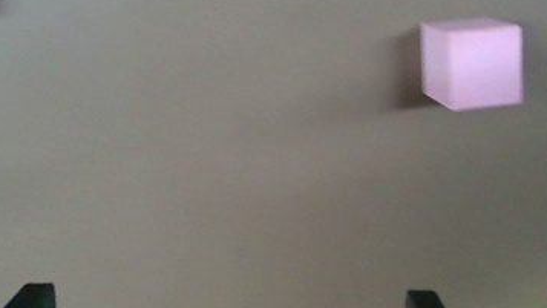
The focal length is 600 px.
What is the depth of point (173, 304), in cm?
54.9
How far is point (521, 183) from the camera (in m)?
0.563
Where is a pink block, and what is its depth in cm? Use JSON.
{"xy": [472, 55], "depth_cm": 45.9}
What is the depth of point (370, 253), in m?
0.560
